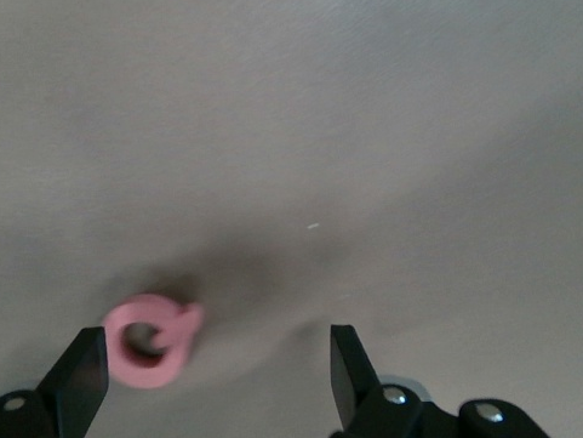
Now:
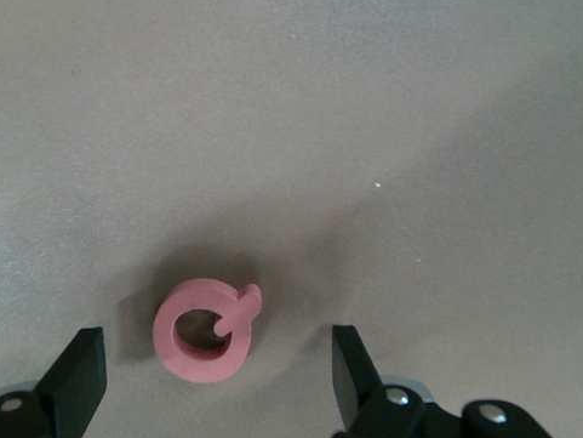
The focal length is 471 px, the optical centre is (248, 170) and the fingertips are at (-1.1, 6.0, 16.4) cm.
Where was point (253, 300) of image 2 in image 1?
[192, 318]
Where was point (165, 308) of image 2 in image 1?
[112, 319]
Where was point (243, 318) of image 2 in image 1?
[181, 333]
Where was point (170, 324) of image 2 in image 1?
[115, 333]
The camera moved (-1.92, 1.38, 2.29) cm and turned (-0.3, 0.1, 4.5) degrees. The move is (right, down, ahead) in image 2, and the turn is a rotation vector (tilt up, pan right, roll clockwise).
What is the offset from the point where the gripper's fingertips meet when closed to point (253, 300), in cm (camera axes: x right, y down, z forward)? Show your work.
Match in image 1: (192, 318)
Lens distortion: small
Corrected for the turn = (192, 318) rotated by (0.3, -0.1, -4.5) degrees = (203, 319)
Shift in x = 203 − 253 = -50 px
Pixels from centre = 203 − 248 = -45 px
Depth = (focal length × move right − pixels from centre × move ahead) / shift = (471 × (-1.92) − (-45) × 2.29) / (-50) = (-904.32 − (-103.05)) / (-50) = -801.27 / (-50) = 16.0 cm
Right of the camera = (x − centre x) × depth / focal length = (253 − 248) × 16.0 / 471 = 0.2 cm
Down from the camera = (y − centre y) × depth / focal length = (300 − 170) × 16.0 / 471 = 4.4 cm
Offset = (right, down, depth) − fingertips = (0.2, 4.4, 16.0) − (-1.1, 6.0, 16.4) = (1.3, -1.6, -0.4) cm
Would closing now pinch that exact spot? maybe
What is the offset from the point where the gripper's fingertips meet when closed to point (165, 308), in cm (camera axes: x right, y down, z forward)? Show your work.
Match in image 1: (112, 319)
Lens distortion: small
Corrected for the turn = (112, 319) rotated by (0.3, -0.1, -4.5) degrees = (123, 327)
Shift in x = 123 − 165 = -42 px
Pixels from centre = 123 − 248 = -125 px
Depth = (focal length × move right − pixels from centre × move ahead) / shift = (471 × (-1.92) − (-125) × 2.29) / (-42) = (-904.32 − (-286.25)) / (-42) = -618.07 / (-42) = 14.7 cm
Right of the camera = (x − centre x) × depth / focal length = (165 − 248) × 14.7 / 471 = -2.6 cm
Down from the camera = (y − centre y) × depth / focal length = (308 − 170) × 14.7 / 471 = 4.3 cm
Offset = (right, down, depth) − fingertips = (-2.6, 4.3, 14.7) − (-1.1, 6.0, 16.4) = (-1.5, -1.7, -1.7) cm
Would closing now pinch that exact spot? no
